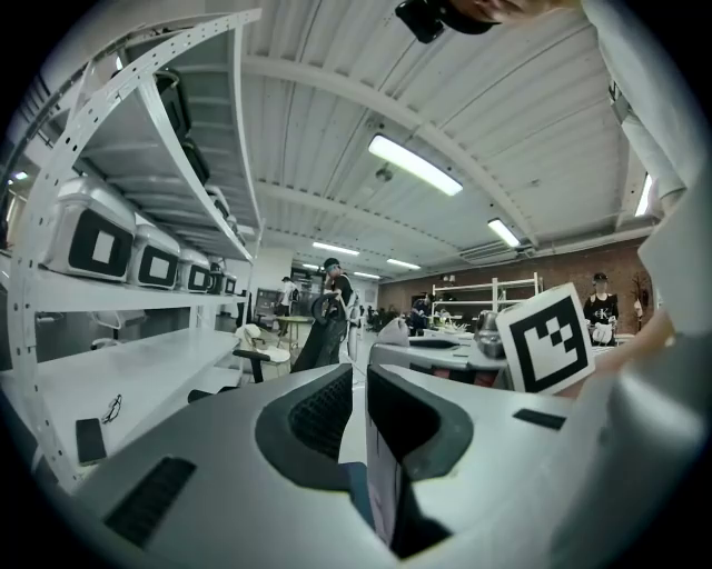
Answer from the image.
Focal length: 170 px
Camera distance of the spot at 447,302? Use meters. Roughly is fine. 4.5
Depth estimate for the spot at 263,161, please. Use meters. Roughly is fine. 1.9
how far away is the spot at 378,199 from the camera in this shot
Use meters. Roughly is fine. 2.7
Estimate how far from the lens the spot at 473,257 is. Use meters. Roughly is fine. 4.1
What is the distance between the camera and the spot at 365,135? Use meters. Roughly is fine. 1.5
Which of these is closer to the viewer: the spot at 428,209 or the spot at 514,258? spot at 428,209
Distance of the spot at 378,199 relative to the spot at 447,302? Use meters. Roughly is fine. 3.5
